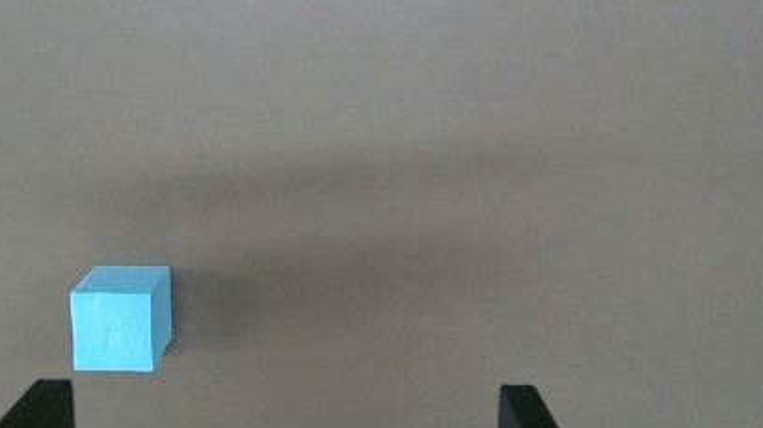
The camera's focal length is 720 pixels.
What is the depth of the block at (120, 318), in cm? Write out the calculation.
Physical size ≈ 7.8 cm
Edge pixels: (120, 267), (120, 371)
Size in the image = 371 - 267 = 104 px
Distance from the camera = focal length · physical size / size in the image = 720 · 7.8 / 104 = 54.0 cm
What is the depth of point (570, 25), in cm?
54.7
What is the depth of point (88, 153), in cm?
56.5
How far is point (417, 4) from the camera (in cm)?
54.4
